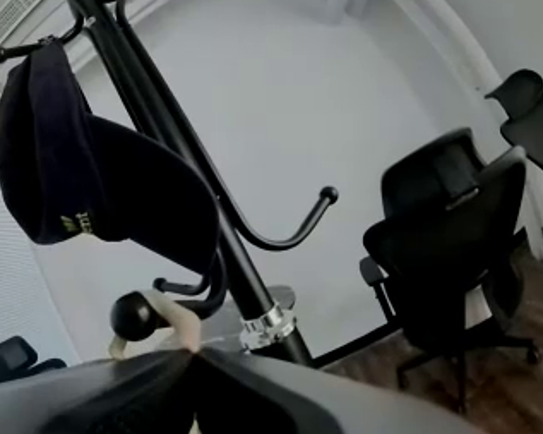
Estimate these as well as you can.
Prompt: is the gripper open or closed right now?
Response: it looks closed or nearly closed, with the tips close together.

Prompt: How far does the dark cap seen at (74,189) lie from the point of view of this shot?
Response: The photo places the dark cap seen at (74,189) at a depth of 0.14m.

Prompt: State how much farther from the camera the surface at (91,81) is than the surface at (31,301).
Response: Measured from the camera, the surface at (91,81) sits behind the surface at (31,301) by 0.45m.

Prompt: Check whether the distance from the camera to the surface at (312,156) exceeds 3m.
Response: no

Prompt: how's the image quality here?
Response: a bit soft and grainy

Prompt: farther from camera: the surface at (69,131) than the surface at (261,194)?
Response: no

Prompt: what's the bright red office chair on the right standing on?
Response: the chair on the right is black, not red, and it's standing on a brown wood-look floor.

